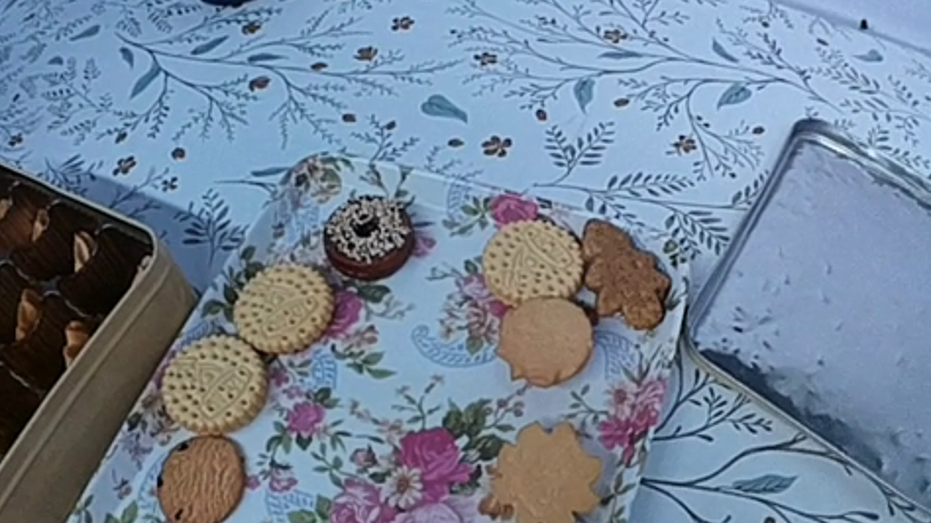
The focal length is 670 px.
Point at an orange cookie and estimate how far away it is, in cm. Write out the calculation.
Pixel: (545, 333)
Opposite edges: (499, 343), (592, 343)
Size in pixels = 592 - 499 = 93 px
True size ≈ 3.9 cm
Distance from the camera = focal length × true size / size in pixels = 670 × 3.9 / 93 = 28.1 cm
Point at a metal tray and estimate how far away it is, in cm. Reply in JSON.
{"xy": [847, 309], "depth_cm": 26.8}
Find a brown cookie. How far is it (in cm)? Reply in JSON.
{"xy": [201, 482], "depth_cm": 27.1}
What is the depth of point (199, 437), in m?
0.284
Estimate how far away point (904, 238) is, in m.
0.281
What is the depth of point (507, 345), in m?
0.276
